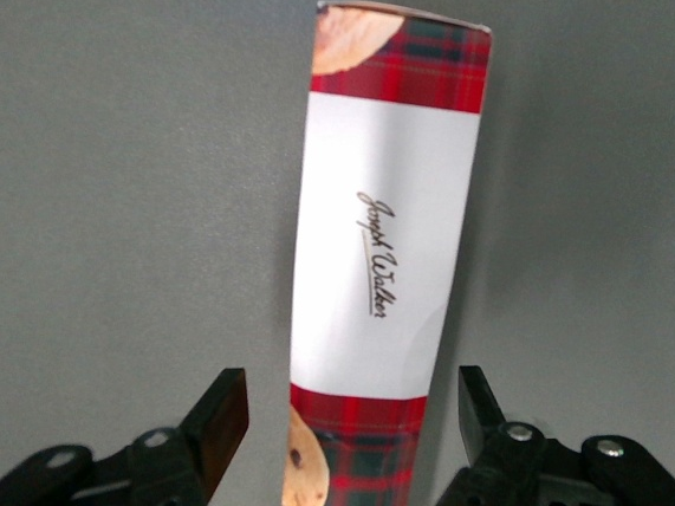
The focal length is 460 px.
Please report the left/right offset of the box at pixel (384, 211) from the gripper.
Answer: right 1.3cm
